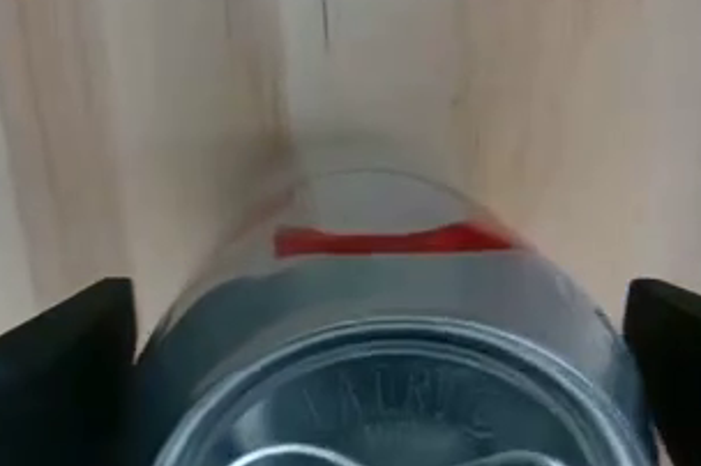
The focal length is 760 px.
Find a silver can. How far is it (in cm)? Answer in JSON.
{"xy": [393, 460], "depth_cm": 7.3}
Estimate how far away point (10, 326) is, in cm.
19.7
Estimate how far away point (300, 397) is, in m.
0.073
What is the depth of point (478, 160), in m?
0.191
